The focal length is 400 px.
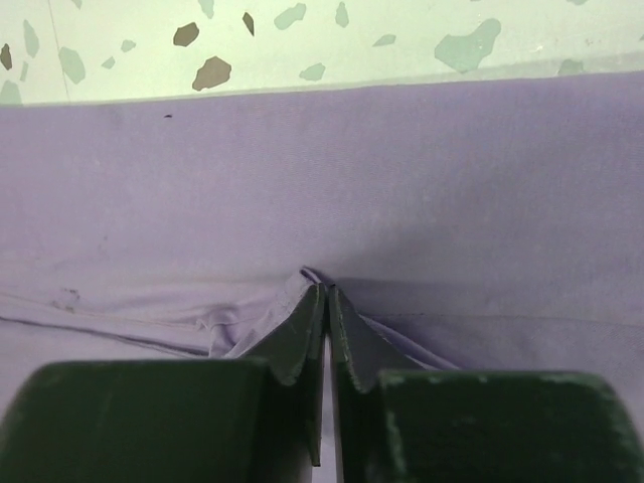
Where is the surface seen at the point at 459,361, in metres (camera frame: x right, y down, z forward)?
(0.052, 0.046, 0.159)

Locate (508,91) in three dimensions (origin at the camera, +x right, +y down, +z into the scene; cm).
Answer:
(5.8, -5.1, 12.7)

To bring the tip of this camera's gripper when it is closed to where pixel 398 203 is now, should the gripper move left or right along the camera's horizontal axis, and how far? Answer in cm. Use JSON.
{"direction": "right", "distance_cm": 2.7}

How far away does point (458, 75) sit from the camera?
140 millimetres

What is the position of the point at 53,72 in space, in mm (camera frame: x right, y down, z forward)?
(-141, -89, 200)

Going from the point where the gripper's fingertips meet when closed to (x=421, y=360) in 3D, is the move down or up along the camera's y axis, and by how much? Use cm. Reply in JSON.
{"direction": "down", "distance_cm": 2.7}

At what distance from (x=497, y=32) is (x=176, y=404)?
0.492ft

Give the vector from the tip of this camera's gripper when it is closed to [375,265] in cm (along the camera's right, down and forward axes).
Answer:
(1.9, -1.1, 0.7)

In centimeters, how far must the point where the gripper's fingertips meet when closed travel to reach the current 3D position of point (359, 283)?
1.9

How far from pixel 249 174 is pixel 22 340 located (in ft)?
0.679

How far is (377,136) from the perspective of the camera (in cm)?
14.7

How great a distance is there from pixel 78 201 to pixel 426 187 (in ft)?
0.589

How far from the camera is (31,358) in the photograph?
0.255m

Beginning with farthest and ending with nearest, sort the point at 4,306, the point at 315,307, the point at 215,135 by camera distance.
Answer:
the point at 4,306 > the point at 215,135 > the point at 315,307

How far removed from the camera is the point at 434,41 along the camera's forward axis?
0.140 meters

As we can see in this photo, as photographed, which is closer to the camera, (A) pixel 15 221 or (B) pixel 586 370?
(B) pixel 586 370

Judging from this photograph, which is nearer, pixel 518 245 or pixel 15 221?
pixel 518 245

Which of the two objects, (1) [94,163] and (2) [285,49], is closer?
(2) [285,49]

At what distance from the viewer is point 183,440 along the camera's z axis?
0.030m

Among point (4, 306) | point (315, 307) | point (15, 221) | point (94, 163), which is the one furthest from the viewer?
point (4, 306)

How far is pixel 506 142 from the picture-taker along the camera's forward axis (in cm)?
12.9

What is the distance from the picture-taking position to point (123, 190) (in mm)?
195

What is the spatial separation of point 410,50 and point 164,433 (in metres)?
0.148

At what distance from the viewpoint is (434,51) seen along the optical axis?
0.463ft

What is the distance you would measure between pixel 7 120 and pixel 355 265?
0.208 metres

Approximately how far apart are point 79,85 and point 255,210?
117 millimetres

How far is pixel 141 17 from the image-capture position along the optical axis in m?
0.176
